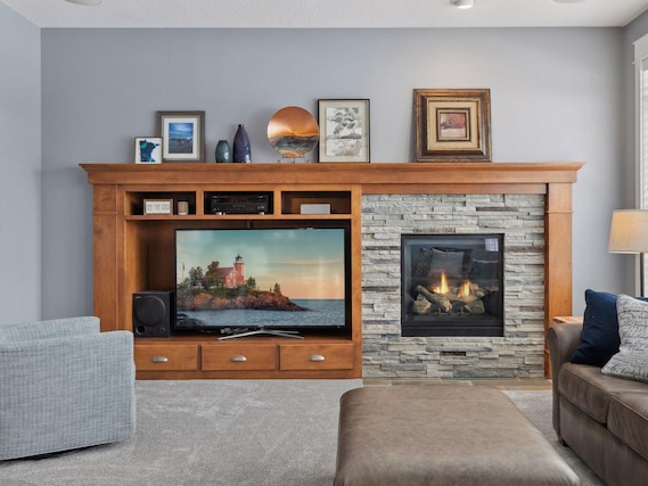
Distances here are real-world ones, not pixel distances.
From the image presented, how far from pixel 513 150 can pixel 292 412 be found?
2575 mm

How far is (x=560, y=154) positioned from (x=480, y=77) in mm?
858

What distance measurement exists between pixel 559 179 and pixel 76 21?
3.76 meters

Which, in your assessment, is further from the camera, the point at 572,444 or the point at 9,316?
the point at 9,316

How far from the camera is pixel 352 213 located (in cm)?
423

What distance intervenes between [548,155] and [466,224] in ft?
2.87

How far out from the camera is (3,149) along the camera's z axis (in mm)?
4028

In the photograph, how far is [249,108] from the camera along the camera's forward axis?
14.7ft

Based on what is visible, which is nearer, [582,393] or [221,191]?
[582,393]

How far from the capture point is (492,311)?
4.30 metres

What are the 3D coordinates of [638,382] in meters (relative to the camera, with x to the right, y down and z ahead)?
(1.30, 0.58, 2.34)

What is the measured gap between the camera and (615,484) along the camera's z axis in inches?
87.0

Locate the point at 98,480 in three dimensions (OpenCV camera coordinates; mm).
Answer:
(-971, 1026, 2504)

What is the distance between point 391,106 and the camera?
444 cm

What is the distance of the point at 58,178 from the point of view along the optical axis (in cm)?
451

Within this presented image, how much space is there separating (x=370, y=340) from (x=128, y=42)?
9.70 feet

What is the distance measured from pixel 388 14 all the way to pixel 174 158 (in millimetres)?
1937

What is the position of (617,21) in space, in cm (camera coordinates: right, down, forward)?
(220, -166, 424)

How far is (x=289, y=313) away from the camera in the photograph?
4.35m

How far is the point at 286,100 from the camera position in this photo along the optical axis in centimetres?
447

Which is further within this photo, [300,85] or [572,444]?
[300,85]
